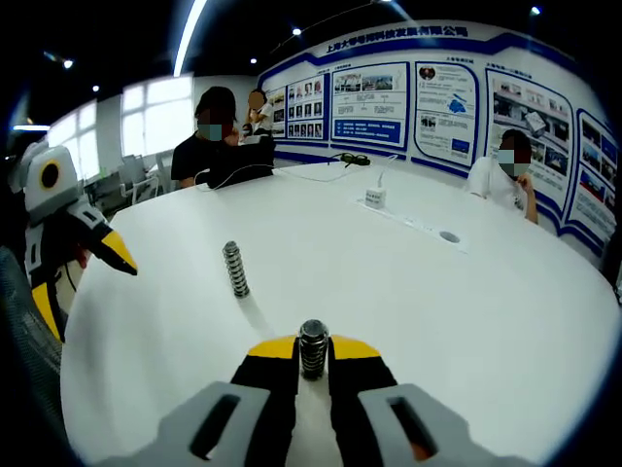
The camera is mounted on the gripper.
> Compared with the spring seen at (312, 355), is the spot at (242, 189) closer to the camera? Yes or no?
no
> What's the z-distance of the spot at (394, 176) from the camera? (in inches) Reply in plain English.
Along the camera's viewing axis, the spot at (394, 176) is 29.4 inches out.
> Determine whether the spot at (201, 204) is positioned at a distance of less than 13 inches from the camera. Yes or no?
no
